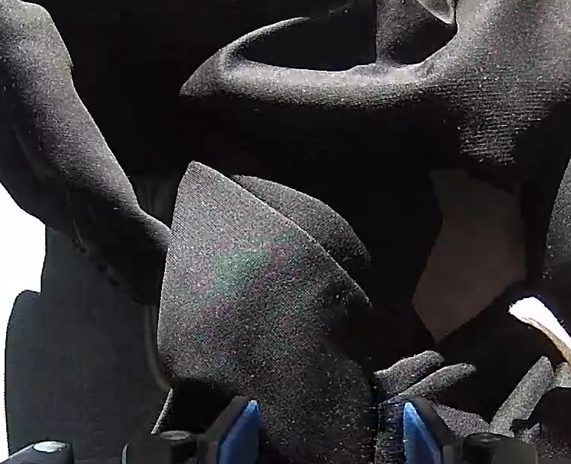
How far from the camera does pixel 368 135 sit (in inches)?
8.09

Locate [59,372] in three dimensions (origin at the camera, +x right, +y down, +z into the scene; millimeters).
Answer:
(-106, 63, 249)

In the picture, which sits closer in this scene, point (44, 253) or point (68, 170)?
point (68, 170)

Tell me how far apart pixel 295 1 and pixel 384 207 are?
0.09 m

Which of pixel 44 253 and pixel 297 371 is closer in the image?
pixel 297 371

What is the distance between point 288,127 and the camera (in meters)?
0.21

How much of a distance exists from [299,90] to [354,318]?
8.2cm

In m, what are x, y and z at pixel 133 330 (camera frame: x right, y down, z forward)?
(-0.068, 0.043, 0.247)

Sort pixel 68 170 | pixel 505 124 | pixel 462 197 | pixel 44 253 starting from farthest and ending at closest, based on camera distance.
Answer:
pixel 44 253
pixel 462 197
pixel 505 124
pixel 68 170

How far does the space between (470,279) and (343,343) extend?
0.07 m

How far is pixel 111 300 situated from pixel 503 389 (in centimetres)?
17.2

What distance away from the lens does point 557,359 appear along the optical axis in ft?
0.57

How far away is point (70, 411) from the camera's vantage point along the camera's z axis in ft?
0.79

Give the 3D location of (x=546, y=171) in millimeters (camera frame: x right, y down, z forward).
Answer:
(93, -23, 192)

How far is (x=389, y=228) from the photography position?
222mm

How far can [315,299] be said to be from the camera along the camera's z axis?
0.17m

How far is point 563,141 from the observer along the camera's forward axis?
19.1 centimetres

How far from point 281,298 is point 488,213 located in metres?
0.10

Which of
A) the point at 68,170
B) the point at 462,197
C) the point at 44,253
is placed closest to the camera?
the point at 68,170

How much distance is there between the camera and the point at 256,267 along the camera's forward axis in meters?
0.17

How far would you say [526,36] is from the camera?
0.20 m

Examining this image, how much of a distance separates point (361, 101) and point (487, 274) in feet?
0.27
